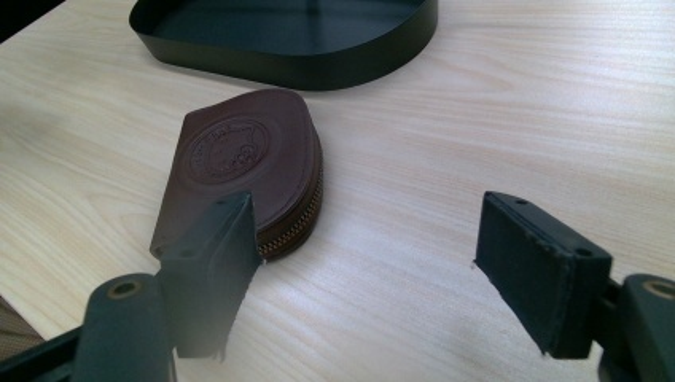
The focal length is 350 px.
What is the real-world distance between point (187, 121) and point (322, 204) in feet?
0.34

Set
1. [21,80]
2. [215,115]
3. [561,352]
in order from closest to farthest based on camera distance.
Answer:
[561,352], [215,115], [21,80]

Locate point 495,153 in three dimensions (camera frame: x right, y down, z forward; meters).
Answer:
(0.084, -0.020, 0.182)

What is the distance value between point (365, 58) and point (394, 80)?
0.99 inches

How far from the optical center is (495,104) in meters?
0.20

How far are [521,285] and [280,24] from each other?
29.5 cm

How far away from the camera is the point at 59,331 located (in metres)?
0.18

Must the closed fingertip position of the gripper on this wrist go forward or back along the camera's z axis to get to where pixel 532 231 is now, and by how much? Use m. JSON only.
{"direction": "back", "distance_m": 0.036}

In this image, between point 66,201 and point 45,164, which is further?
point 45,164

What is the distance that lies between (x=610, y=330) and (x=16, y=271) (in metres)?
0.29

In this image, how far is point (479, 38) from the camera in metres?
0.24

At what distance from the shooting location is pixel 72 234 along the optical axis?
21.8 cm

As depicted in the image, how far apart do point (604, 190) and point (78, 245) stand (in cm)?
28.8

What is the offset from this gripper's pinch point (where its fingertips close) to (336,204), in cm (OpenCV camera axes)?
(-0.9, 0.1, 7.4)

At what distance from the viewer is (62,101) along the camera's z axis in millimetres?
321

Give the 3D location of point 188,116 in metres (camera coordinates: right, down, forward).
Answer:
(-0.094, -0.047, 0.219)

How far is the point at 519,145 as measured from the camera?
0.18 meters

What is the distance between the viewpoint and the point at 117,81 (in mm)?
318

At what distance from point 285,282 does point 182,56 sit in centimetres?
22.5

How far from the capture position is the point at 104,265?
198mm

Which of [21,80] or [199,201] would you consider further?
[21,80]

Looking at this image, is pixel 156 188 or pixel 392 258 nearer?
pixel 392 258

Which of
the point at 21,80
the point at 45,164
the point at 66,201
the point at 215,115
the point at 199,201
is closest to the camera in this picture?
the point at 199,201

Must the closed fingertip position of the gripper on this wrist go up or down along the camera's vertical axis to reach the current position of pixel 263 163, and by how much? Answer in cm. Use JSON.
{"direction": "up", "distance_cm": 2.1}

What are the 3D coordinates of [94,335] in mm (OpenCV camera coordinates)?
(-36, 22, 52)

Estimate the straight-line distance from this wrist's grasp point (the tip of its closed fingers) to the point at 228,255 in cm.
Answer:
4.9

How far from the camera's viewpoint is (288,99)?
0.20 metres
